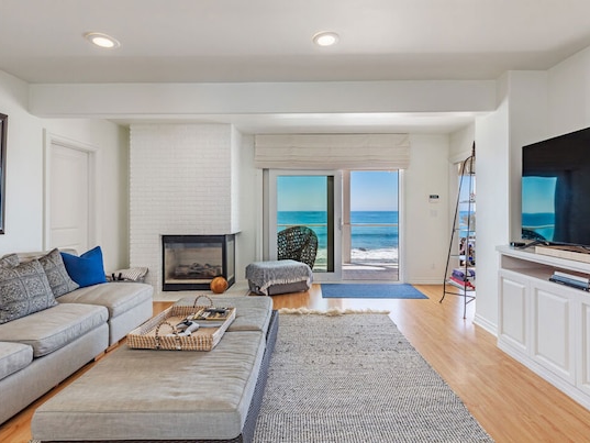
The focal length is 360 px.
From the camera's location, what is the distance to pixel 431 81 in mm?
3295

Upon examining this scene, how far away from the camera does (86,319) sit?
2.53 metres

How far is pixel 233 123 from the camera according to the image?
4927 millimetres

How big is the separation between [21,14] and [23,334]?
1.96 meters

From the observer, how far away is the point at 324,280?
570 cm

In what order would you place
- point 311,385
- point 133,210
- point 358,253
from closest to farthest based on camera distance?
point 311,385, point 133,210, point 358,253

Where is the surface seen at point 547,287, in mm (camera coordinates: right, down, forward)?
(1674, 436, 2280)

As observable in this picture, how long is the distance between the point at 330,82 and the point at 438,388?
271cm

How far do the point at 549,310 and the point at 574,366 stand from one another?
35 centimetres

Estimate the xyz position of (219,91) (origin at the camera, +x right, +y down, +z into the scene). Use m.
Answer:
(-0.72, -1.25, 3.45)

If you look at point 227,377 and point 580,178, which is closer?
point 227,377

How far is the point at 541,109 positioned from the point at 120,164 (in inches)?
203

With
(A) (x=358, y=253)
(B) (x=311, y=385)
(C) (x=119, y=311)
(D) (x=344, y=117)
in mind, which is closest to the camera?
(B) (x=311, y=385)

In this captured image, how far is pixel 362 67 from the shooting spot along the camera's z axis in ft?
9.86

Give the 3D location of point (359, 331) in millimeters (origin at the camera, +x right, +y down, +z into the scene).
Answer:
(606, 1021, 3276)

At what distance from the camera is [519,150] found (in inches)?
119

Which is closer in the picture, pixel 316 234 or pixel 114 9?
pixel 114 9

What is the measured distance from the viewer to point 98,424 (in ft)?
4.48

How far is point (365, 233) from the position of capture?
7113mm

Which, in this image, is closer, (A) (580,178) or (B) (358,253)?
(A) (580,178)

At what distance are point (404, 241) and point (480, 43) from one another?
349cm

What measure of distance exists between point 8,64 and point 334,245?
435cm

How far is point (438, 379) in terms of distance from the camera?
2.33m
